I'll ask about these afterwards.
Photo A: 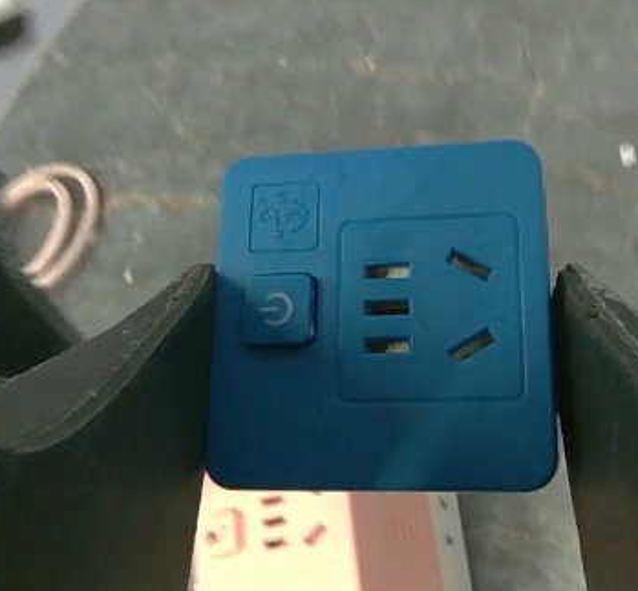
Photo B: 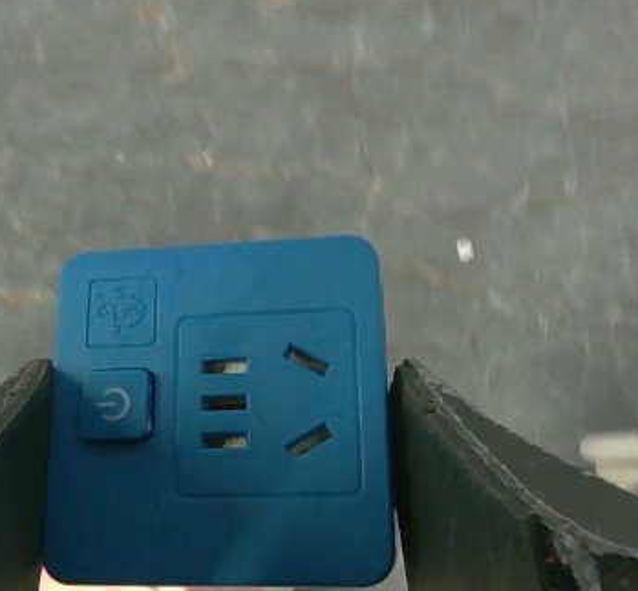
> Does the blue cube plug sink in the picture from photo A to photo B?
yes
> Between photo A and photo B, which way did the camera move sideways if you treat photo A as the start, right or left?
right
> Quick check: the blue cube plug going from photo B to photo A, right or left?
right
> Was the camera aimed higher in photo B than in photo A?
yes
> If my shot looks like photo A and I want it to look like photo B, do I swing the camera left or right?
right
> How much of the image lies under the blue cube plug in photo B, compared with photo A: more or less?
less
